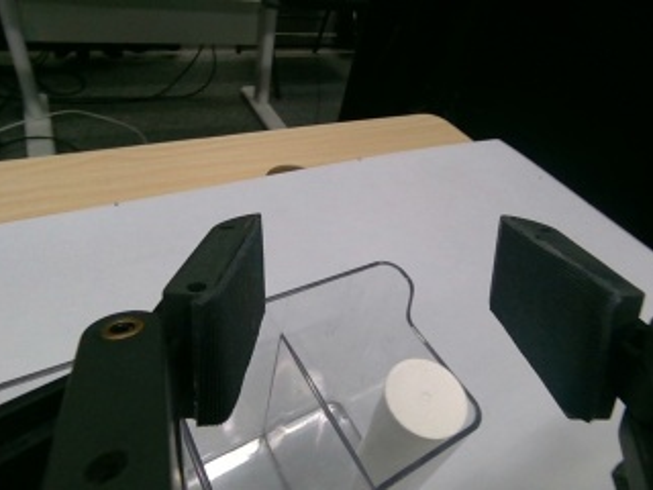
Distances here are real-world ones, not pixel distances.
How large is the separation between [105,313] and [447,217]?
25.5cm

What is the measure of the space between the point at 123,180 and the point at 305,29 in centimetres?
204.2

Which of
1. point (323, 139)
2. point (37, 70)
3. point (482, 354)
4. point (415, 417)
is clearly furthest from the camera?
point (37, 70)

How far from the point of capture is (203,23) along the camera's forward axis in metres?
1.47

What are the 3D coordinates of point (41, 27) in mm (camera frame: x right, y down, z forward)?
(-778, -596, 1248)

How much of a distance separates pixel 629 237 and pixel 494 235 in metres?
0.15

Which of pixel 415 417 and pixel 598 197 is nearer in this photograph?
pixel 415 417

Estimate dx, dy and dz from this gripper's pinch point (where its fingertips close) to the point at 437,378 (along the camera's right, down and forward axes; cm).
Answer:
(2.3, 4.4, 3.9)

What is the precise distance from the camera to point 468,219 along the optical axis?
36.3cm

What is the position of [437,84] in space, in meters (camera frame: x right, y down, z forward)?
(0.302, -0.433, 1.181)

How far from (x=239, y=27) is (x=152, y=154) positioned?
133.4 cm

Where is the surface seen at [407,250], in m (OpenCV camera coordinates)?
(0.059, 0.004, 0.321)

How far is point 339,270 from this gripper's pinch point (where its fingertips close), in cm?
18.4

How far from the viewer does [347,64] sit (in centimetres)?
220.1

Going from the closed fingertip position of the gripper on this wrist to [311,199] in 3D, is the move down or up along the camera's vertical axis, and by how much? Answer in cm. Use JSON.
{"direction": "up", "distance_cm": 3.8}

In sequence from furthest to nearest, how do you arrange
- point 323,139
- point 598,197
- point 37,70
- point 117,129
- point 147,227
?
point 37,70 > point 117,129 > point 598,197 > point 323,139 > point 147,227

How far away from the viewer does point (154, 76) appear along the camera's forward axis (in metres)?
1.73

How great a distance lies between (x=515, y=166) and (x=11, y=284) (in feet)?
1.41

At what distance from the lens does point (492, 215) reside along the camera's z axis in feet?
1.23

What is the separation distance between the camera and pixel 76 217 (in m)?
0.29

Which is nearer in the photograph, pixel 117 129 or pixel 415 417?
pixel 415 417

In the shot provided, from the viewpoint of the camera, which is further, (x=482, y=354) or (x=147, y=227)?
(x=147, y=227)

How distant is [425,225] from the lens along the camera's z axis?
34.6 centimetres

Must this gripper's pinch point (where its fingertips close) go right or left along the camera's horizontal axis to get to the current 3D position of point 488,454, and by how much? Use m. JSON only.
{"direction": "right", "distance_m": 0.067}

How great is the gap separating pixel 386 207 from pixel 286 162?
114 millimetres

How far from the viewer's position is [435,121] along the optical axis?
1.751ft

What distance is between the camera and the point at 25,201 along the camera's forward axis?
0.32m
